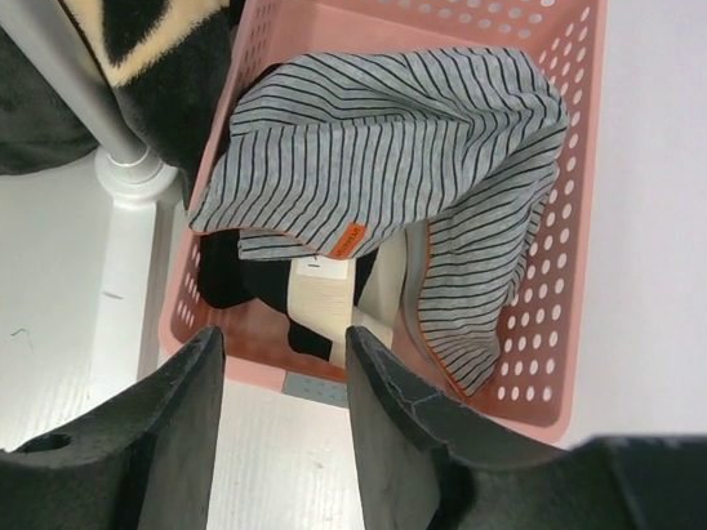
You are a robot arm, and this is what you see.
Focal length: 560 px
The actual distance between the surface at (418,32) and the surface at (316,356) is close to 25 centimeters.
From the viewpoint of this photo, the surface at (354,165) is 27 centimeters away.
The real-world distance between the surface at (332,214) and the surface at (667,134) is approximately 31 centimeters.
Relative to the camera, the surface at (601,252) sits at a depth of 41 centimeters.
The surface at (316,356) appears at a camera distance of 34 centimeters.
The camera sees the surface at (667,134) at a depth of 44 centimeters.
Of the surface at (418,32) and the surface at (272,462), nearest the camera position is the surface at (272,462).
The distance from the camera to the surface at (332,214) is 27 centimeters.
